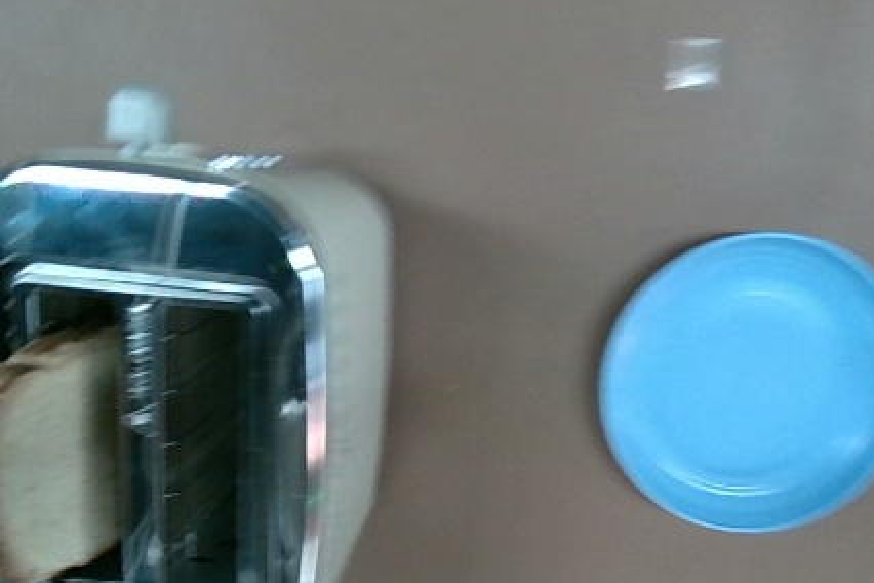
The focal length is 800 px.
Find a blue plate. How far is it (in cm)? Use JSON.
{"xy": [760, 376], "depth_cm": 52.2}
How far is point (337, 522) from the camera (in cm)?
39.7
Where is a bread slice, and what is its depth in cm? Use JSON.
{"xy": [29, 428], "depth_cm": 31.0}
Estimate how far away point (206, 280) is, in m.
0.32
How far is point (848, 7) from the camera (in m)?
0.47
